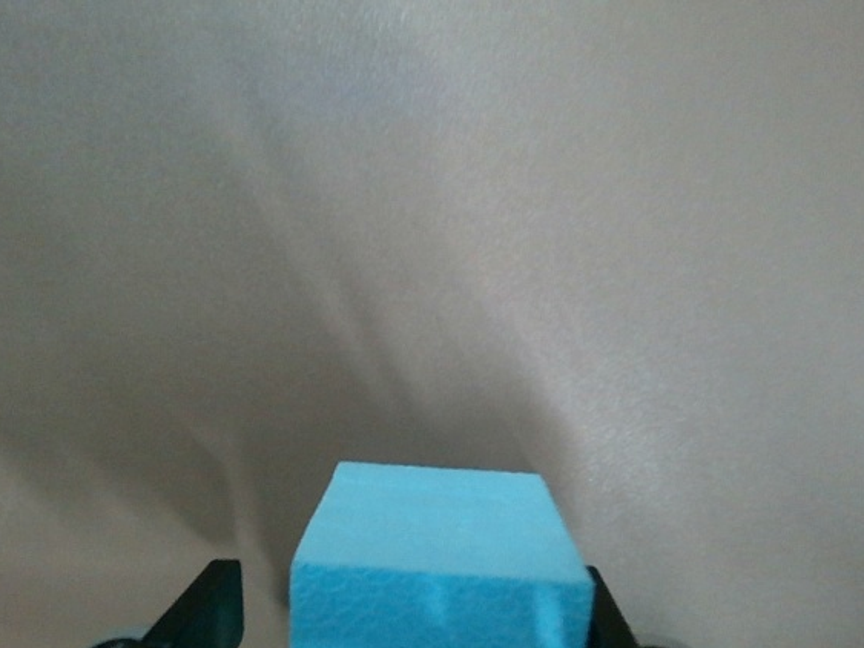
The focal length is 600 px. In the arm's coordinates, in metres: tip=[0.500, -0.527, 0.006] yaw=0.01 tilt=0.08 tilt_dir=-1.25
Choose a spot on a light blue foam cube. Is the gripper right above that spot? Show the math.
Light blue foam cube: pixel (430, 616)
Going straight down, the gripper lands at: (404, 600)
Gap right in the picture ≈ 0.007 m
Gap up in the picture ≈ 0.026 m (as if seen from straight overhead; perspective puts the point's pixel below the landing spot)
Picture right, in the arm's axes = (cos(yaw), sin(yaw)) = (cos(0.01), sin(0.01)) = (1.000, 0.010)
Picture up, in the arm's axes = (-sin(yaw), cos(yaw)) = (-0.010, 1.000)
Move = gap right × picture right + gap up × picture up = 0.007 × (1.000, 0.010) + 0.026 × (-0.010, 1.000) = (0.007, 0.026) m
Target = tip + move = (0.500, -0.527) + (0.007, 0.026) = (0.507, -0.501) m
Length of the move = √(0.007² + 0.026²) = 0.027 m
Lined up (within 0.02 m)? 0.027 ≥ 0.02, so no
